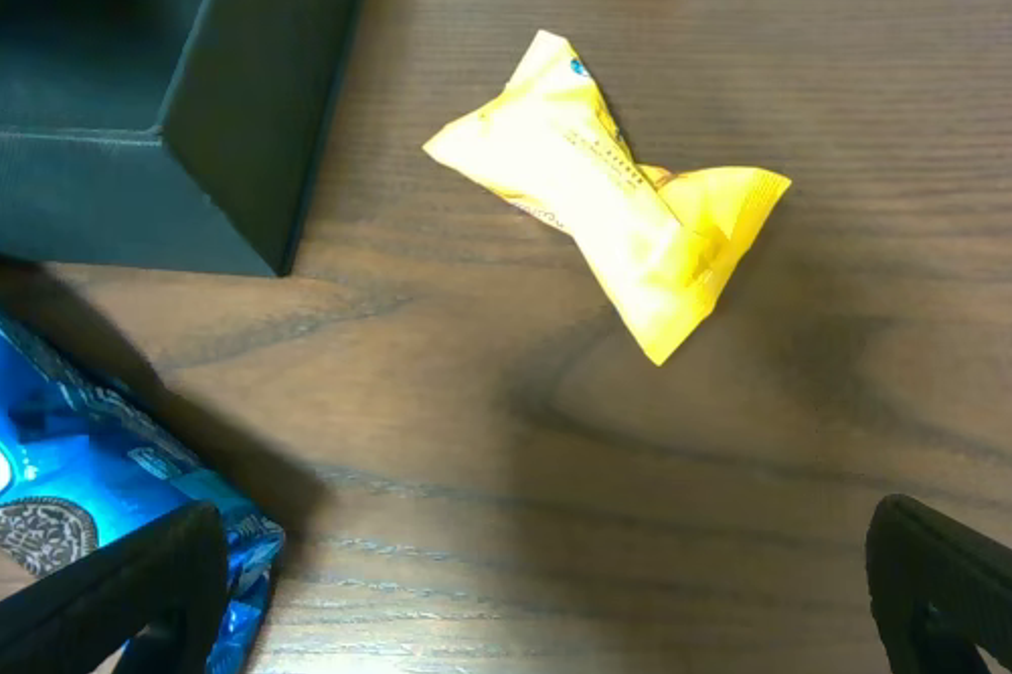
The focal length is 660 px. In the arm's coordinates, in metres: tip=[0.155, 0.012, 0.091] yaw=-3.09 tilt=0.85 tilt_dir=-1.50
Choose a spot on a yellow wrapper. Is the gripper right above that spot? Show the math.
Yellow wrapper: at (660, 227)
Where the gripper would land: (546, 576)
Gap right in the image ≈ 0.033 m
Gap up in the image ≈ 0.090 m
Image right, in the arm's axes = (cos(yaw), sin(yaw)) = (cos(-3.09), sin(-3.09)) = (-0.999, -0.052)
Image up, in the arm's axes = (-sin(yaw), cos(yaw)) = (0.052, -0.999)
Move = gap right × image right + gap up × image up = 0.033 × (-0.999, -0.052) + 0.090 × (0.052, -0.999) = (-0.028, -0.092) m
Goal = tip + move = (0.155, 0.012) + (-0.028, -0.092) = (0.127, -0.080) m
Length of the move = √((-0.028)² + (-0.092)²) = 0.096 m
Lined up (within 0.02 m)? 0.096 ≥ 0.02, so no
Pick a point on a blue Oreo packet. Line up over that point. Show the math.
Blue Oreo packet: at (41, 460)
Where the gripper would land: (546, 576)
Gap right in the image ≈ -0.127 m
Gap up in the image ≈ 0.026 m
Image right, in the arm's axes = (cos(yaw), sin(yaw)) = (cos(-3.09), sin(-3.09)) = (-0.999, -0.052)
Image up, in the arm's axes = (-sin(yaw), cos(yaw)) = (0.052, -0.999)
Move = gap right × image right + gap up × image up = -0.127 × (-0.999, -0.052) + 0.026 × (0.052, -0.999) = (0.128, -0.019) m
Goal = tip + move = (0.155, 0.012) + (0.128, -0.019) = (0.283, -0.007) m
Length of the move = √(0.128² + (-0.019)²) = 0.129 m
Lined up already (within 0.02 m)? 0.129 ≥ 0.02, so no
